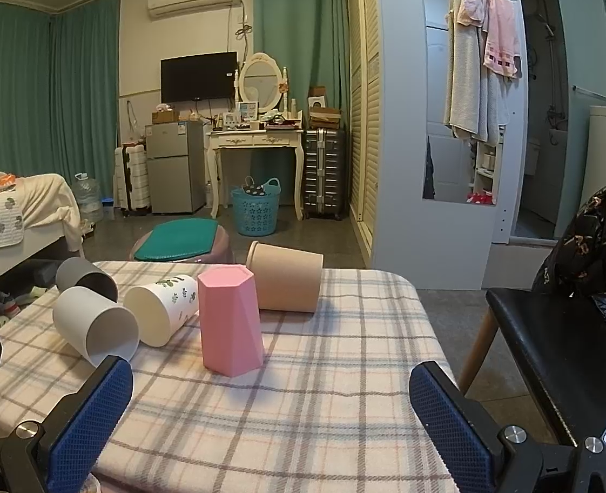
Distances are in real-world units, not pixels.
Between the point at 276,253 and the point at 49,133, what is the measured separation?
396.1 cm

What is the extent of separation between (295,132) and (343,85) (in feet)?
2.26

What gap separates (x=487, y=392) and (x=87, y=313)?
112.5 centimetres

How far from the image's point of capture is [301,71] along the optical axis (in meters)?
2.62

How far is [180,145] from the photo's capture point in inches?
101.41

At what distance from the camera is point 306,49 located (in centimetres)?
255.0

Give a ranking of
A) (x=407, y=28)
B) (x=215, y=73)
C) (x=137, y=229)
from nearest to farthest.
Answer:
(x=407, y=28), (x=137, y=229), (x=215, y=73)

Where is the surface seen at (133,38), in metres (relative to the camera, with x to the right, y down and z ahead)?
(-1.634, -2.142, 2.557)

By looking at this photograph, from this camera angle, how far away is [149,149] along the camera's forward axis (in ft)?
8.46

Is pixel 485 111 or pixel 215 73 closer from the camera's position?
pixel 485 111

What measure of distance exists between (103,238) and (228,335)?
244.8 centimetres

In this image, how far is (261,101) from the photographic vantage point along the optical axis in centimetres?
268.3

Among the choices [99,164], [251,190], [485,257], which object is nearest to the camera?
[485,257]

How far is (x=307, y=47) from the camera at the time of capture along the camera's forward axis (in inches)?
100.04

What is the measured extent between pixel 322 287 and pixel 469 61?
1265 millimetres

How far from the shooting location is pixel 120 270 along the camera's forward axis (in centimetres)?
52.7

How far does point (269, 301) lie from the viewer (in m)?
0.40

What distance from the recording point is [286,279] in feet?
1.26

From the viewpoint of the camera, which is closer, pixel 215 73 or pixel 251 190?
pixel 251 190

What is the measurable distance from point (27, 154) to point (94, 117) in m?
0.85

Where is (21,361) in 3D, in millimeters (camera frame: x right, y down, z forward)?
(-335, 135, 274)

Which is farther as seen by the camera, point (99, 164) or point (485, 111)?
point (99, 164)

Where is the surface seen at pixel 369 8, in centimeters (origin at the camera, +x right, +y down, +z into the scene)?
(41.3, -136.0, 153.1)
